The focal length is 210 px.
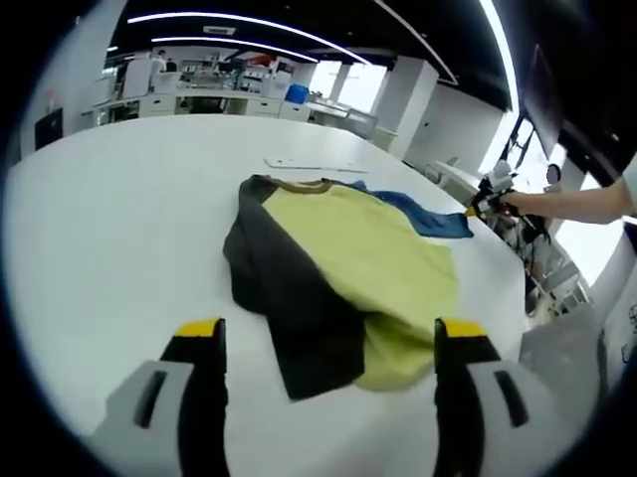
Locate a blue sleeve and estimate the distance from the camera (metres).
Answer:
[423, 214], 0.443 metres

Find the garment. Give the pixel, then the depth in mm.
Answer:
(348, 268), 235 mm

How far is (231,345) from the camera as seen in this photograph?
135 millimetres

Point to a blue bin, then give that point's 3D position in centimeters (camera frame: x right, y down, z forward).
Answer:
(297, 93), at (-37.2, -170.1, 211.6)

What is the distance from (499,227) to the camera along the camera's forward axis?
166.9cm

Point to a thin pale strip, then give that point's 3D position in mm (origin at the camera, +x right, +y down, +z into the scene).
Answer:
(313, 164), at (-36, -170, 493)

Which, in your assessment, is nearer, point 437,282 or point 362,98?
point 437,282

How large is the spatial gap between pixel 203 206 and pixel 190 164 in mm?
161

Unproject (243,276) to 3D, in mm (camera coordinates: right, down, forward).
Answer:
(-72, 36, 165)

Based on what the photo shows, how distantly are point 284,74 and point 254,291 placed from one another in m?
2.561

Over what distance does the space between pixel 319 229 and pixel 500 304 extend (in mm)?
369

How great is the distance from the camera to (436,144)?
4.197m

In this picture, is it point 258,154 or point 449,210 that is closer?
point 258,154

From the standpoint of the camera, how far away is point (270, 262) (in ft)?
0.581

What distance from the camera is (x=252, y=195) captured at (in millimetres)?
286

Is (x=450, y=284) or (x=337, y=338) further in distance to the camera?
(x=450, y=284)

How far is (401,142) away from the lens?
4.033 metres

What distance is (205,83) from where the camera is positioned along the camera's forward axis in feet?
9.410

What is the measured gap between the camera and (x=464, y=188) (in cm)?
202.5

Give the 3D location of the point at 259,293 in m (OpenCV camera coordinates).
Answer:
(-0.057, 0.050, 0.164)

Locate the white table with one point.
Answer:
[119, 219]

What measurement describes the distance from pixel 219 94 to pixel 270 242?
7.818 feet
